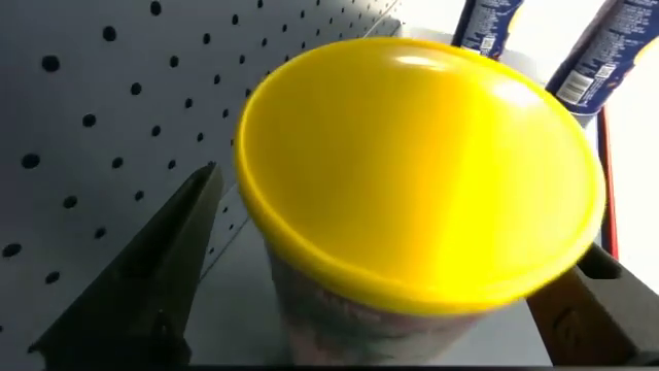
Which one is less deep in the scene, point (33, 259) or point (209, 112)?
Answer: point (33, 259)
Is point (263, 48) nearer the camera than point (75, 123), or is it the reverse?
Answer: point (75, 123)
What distance is point (45, 233) from the camera at, in millimeters?
Answer: 146
